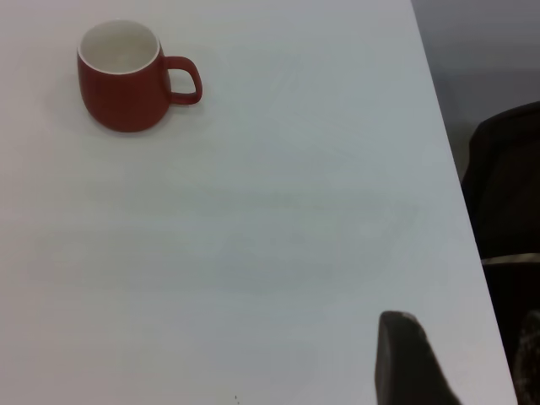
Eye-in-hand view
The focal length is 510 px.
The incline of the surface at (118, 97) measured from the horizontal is 88 degrees.
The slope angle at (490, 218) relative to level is 61 degrees.
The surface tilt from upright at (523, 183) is 38 degrees.
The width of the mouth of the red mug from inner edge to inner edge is 8 cm.
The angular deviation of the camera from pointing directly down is 32 degrees.
